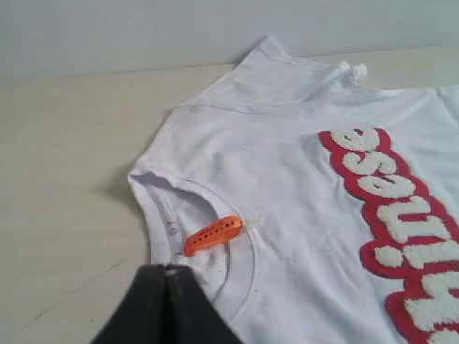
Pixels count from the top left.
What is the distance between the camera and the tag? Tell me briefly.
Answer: Somewhere near 358mm.
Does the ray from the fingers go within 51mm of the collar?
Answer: no
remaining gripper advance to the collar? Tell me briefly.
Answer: Roughly 202mm ahead of the tips.
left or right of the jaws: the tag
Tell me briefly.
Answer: Right, no doubt.
